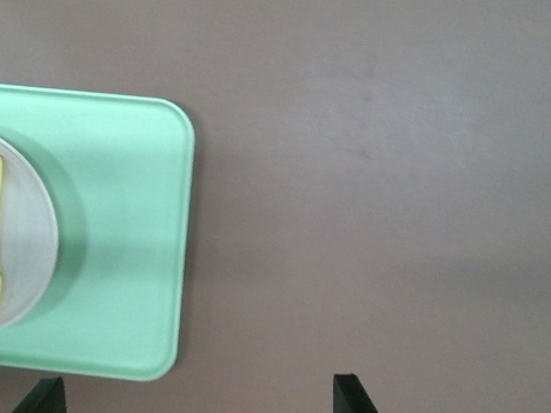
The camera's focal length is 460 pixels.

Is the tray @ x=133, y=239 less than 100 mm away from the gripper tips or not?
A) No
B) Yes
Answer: A
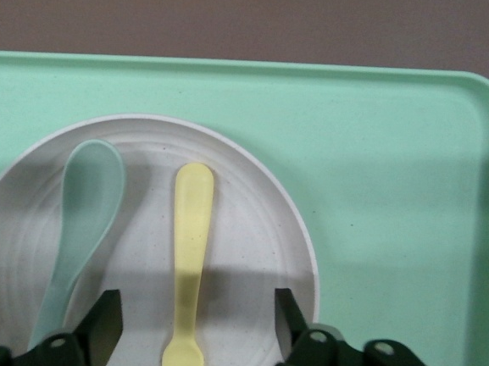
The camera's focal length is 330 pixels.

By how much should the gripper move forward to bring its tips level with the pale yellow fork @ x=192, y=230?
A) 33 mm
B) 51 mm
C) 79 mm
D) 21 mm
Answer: A
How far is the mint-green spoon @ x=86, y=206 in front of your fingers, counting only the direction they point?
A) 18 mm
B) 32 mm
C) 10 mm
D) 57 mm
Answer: B
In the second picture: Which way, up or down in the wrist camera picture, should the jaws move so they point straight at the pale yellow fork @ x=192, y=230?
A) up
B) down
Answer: A
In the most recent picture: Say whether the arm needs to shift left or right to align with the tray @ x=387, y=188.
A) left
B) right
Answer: B
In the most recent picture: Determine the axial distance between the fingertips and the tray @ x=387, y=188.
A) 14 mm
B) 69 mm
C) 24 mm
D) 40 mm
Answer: D
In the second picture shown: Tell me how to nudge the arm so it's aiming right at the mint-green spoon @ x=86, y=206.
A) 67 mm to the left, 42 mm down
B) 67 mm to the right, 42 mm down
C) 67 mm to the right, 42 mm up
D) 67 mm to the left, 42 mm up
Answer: D
